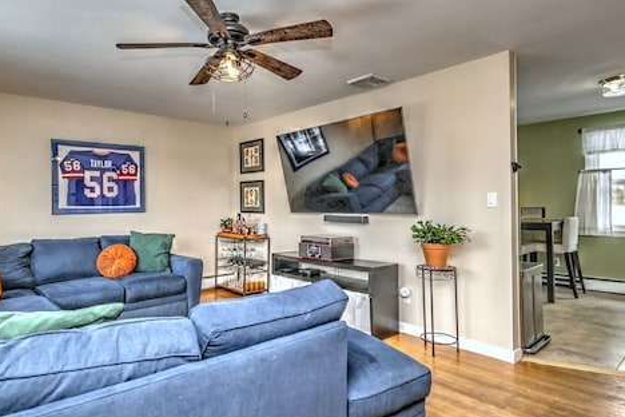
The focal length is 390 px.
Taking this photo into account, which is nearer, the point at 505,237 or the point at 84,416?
the point at 84,416

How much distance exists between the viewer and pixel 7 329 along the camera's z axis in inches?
43.7

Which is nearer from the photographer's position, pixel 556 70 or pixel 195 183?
pixel 556 70

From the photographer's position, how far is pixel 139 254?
153 inches

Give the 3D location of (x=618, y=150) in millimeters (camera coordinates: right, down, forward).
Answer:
(3899, -756, 5438)

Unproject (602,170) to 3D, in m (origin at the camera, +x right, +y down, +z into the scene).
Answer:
(3.79, -0.51, 5.57)

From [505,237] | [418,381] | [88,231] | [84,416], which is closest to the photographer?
[84,416]

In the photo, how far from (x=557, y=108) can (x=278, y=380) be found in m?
5.38

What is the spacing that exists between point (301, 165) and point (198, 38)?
221cm

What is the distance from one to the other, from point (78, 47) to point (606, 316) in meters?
5.57

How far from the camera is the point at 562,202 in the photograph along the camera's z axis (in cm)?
592

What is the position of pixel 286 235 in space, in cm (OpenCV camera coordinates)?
(-35, 35, 504)

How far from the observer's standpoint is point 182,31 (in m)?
2.51

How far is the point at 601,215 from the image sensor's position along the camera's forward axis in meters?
5.61

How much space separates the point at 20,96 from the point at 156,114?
4.78 ft

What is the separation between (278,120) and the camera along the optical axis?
5076 mm

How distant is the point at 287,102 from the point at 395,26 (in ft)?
6.58

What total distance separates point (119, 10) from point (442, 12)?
195 cm

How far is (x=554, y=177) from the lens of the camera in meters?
5.97

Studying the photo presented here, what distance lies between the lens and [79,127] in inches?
165

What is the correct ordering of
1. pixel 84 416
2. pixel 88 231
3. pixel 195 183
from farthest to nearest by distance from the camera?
pixel 195 183 > pixel 88 231 > pixel 84 416

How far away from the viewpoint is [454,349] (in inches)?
134
